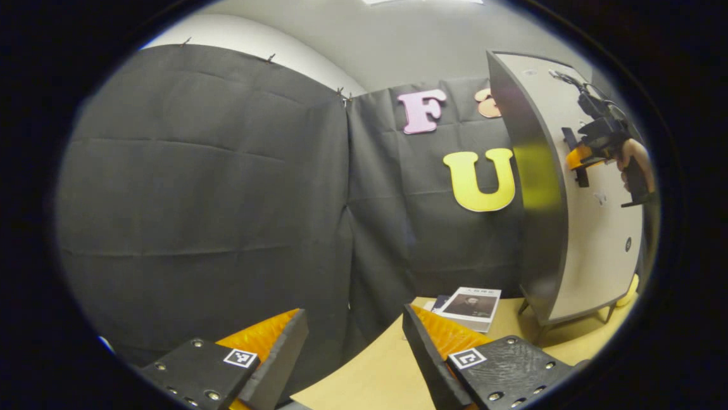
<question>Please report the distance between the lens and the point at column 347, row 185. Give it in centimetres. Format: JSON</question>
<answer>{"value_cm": 109.2}</answer>
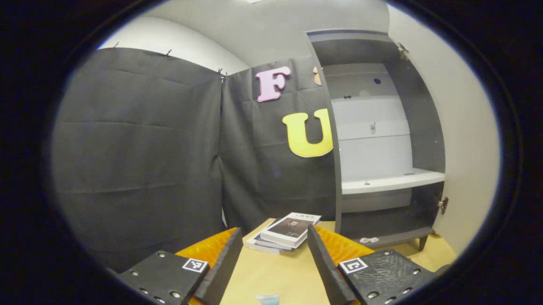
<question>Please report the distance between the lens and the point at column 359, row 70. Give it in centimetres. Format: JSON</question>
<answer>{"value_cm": 59.9}</answer>
